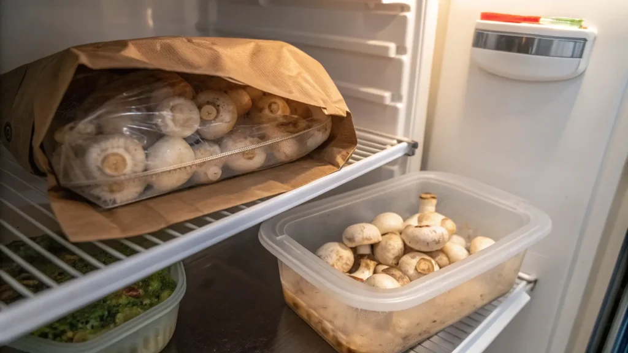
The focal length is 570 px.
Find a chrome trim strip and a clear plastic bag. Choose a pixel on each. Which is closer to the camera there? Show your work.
Chrome trim strip: at (529, 45), depth ~ 59.5 cm
Clear plastic bag: at (173, 135), depth ~ 49.1 cm
Depths: 49.1 < 59.5
Answer: clear plastic bag
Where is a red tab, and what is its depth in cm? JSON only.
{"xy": [510, 18], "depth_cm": 60.9}
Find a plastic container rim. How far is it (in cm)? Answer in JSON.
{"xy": [422, 284], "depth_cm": 51.4}
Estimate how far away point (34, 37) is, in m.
0.606
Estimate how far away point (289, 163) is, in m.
0.585
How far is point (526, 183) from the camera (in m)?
0.657
